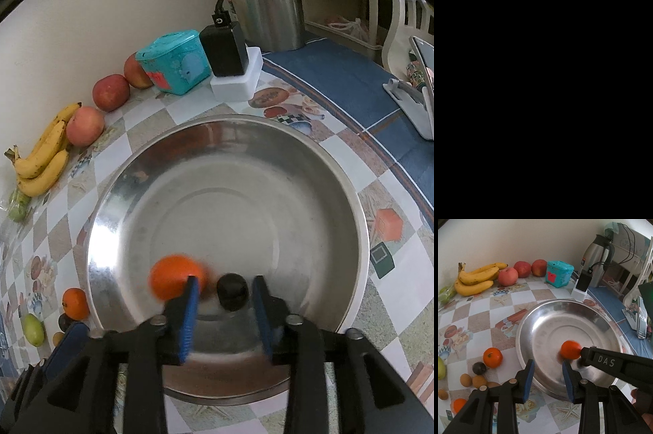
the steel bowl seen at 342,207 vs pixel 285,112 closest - The steel bowl seen at 342,207.
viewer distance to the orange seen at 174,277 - 127 millimetres.
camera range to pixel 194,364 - 130 millimetres.
